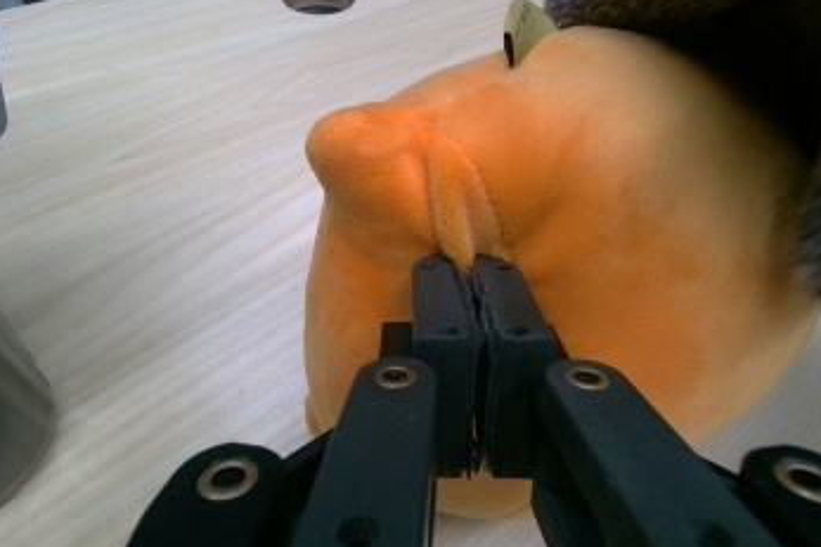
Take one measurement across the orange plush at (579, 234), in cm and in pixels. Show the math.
True size ≈ 9.8 cm
Opposite edges: (319, 231), (790, 237)
Size in the image = √((790 - 319)² + (237 - 231)²) = 471 px
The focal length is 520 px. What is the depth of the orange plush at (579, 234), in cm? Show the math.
Distance = focal length · true size / size in the image = 520 · 9.8 / 471 = 10.8 cm
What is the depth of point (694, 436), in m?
0.12
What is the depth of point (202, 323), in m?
0.19
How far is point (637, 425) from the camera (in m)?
0.06
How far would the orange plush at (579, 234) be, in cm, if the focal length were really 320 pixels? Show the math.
Distance = focal length · true size / size in the image = 320 · 9.8 / 471 = 6.7 cm
